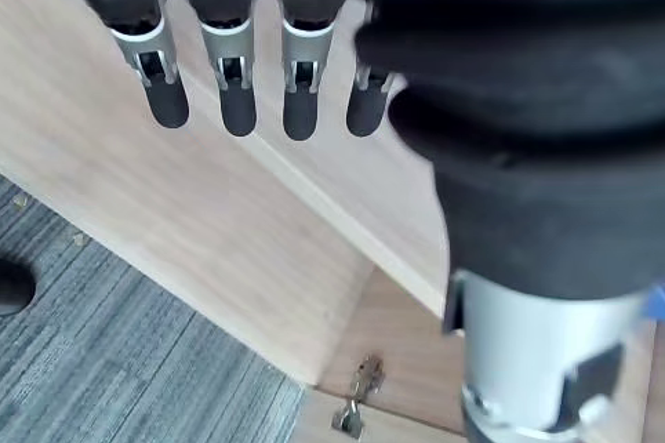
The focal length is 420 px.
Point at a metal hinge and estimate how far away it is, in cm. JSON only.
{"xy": [348, 422], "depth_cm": 54.7}
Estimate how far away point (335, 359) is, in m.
0.65
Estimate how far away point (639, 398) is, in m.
0.31
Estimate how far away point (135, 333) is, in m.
0.60
